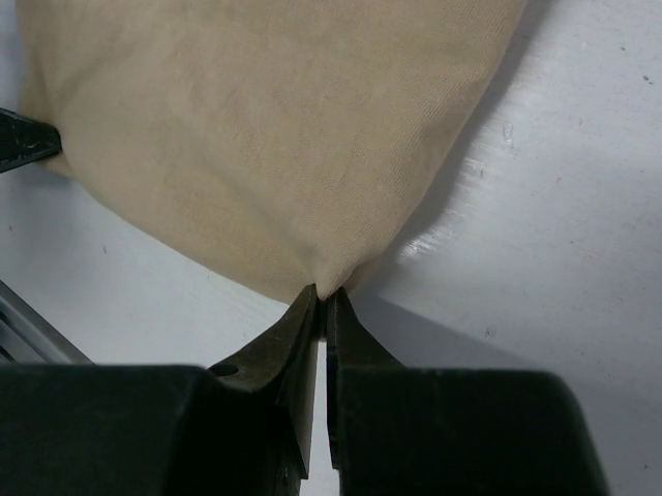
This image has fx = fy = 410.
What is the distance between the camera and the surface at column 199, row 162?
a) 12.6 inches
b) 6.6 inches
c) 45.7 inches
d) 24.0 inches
b)
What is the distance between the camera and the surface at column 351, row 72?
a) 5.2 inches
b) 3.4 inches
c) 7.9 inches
a)
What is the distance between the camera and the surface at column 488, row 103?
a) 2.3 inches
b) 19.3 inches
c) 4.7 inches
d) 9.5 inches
c)
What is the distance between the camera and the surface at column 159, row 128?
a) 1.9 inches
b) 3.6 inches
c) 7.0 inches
c)
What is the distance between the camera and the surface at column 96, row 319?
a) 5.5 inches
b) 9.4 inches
b)
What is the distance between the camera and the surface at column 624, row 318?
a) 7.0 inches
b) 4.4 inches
b)
